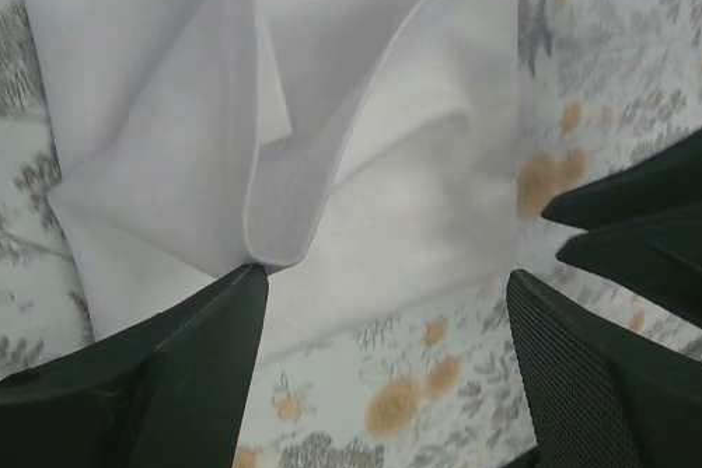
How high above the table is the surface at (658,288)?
12.6 centimeters

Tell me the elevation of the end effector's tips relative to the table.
11.5 centimeters

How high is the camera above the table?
22.3 centimeters

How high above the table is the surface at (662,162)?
11.2 centimeters

